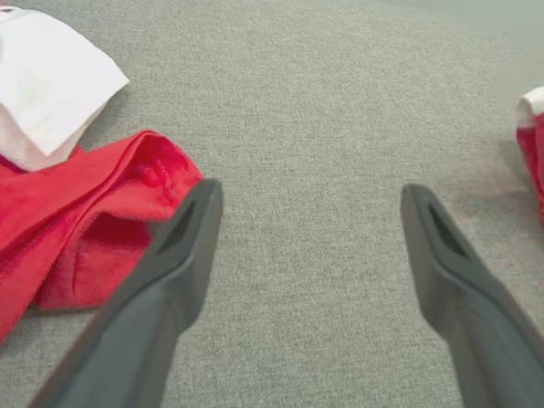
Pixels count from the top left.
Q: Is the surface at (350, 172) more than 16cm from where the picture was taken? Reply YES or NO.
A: YES
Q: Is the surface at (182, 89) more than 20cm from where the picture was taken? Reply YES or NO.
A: YES
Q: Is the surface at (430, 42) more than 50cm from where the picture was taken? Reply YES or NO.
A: NO
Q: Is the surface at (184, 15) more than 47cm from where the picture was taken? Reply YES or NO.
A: NO
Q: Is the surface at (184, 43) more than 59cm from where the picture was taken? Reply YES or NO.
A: NO
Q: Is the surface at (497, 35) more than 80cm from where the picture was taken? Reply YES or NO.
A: NO
